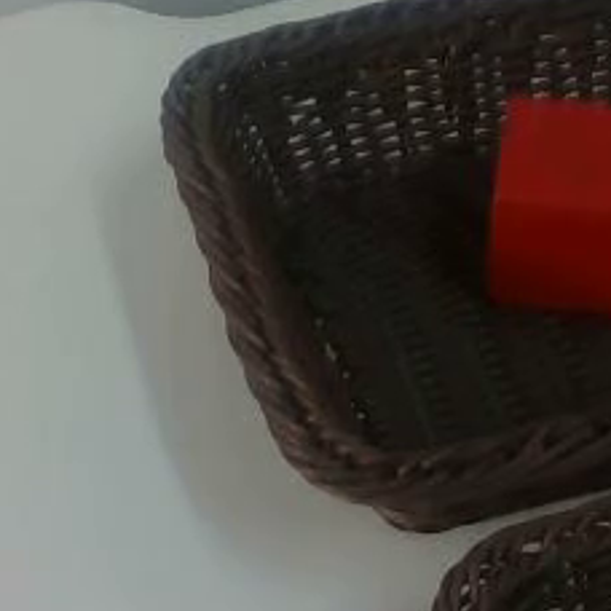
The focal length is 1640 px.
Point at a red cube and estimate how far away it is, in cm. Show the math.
Location: (577, 162)
Edge pixels: (564, 310), (582, 102)
Apparent size = √((582 - 564)² + (310 - 102)²) = 209 px
Real size ≈ 6.7 cm
Depth = focal length × real size / apparent size = 1640 × 6.7 / 209 = 52.6 cm
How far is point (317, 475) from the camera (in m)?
0.450
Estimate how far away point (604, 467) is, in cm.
46.5
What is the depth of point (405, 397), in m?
0.530
